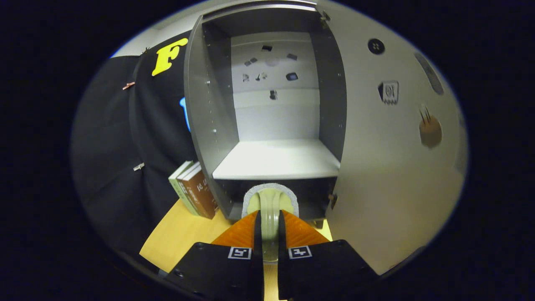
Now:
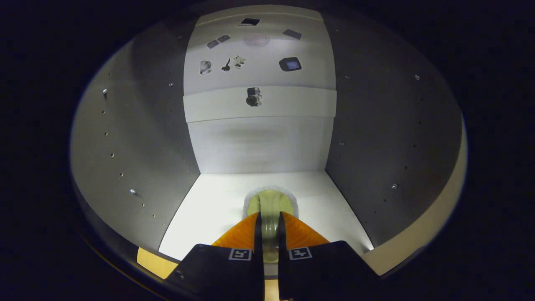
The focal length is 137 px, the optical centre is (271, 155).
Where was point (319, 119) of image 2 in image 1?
[310, 106]
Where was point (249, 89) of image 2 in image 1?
[271, 91]
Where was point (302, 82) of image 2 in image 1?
[299, 85]
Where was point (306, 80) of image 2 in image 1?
[302, 84]
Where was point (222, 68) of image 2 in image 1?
[255, 79]
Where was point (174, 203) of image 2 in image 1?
[225, 150]
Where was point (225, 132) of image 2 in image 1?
[258, 114]
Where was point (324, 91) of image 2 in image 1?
[312, 90]
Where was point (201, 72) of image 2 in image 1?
[243, 80]
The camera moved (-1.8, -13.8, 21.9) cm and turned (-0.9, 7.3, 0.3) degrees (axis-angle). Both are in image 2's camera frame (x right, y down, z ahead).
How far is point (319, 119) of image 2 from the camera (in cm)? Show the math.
Match in image 1: (310, 106)
Lens distortion: too large to triangulate
Depth ≈ 28.4 cm
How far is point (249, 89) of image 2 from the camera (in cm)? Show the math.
Match in image 1: (271, 91)
Lens distortion: too large to triangulate
Depth ≈ 24.6 cm
